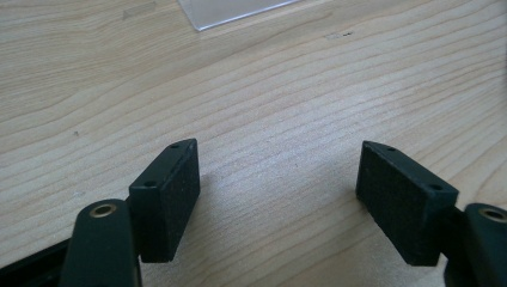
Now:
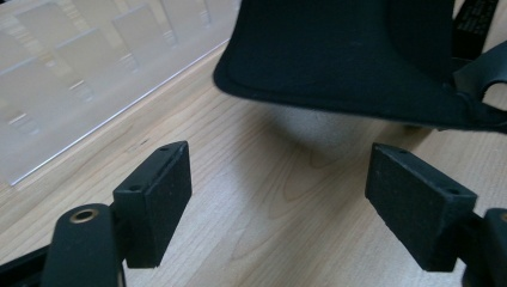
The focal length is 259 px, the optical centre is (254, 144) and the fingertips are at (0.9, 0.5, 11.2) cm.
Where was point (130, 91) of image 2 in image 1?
out of view
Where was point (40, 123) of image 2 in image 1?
out of view
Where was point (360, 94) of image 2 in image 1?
out of view
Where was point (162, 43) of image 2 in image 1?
out of view
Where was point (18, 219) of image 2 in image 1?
[203, 66]
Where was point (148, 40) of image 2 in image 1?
out of view
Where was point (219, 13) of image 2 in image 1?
out of view
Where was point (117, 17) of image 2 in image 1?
out of view
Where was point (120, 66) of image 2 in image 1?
out of view
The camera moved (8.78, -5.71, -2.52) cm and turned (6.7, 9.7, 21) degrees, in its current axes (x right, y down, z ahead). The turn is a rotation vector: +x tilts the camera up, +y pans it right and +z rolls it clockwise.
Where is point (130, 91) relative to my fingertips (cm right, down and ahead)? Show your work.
Match in image 1: out of view, so can't triangulate
Depth ≈ 20.5 cm
Right of the camera = (x - centre x) * depth / focal length = (130 - 254) * 20.5 / 259 = -9.8 cm
Down from the camera = (y - centre y) * depth / focal length = (91 - 144) * 20.5 / 259 = -4.2 cm
From the fingertips = (right, down, depth) - fingertips = (-9.8, -4.2, 20.5) - (0.9, 0.5, 11.2) = (-10.7, -4.7, 9.3) cm
Between the fingers? no
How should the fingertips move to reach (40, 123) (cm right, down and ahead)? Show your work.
Match in image 1: out of view, so can't triangulate
Depth ≈ 16.8 cm
Right of the camera ≈ -14.1 cm
Down from the camera ≈ -1.4 cm
From the fingertips = (right, down, depth) - fingertips = (-14.1, -1.4, 16.8) - (0.9, 0.5, 11.2) = (-15.0, -1.9, 5.6) cm
Between the fingers? no
